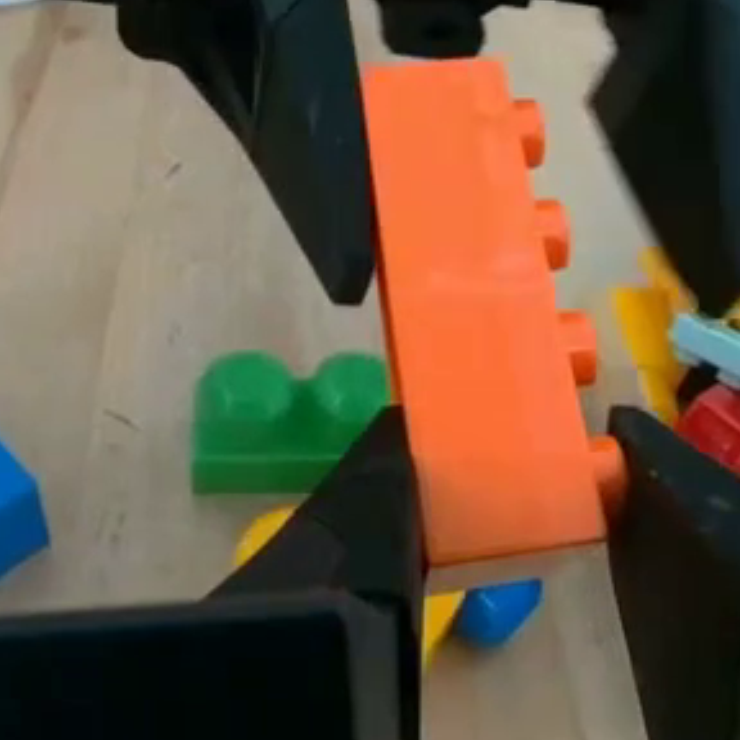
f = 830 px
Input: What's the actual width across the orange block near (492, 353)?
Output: Edge to edge, the orange block near (492, 353) spans 0.8 inches.
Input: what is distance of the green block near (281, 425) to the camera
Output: The range from the camera to the green block near (281, 425) is 9.4 inches.
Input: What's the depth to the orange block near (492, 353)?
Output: In this image, the depth of the orange block near (492, 353) is roughly 3.7 inches.
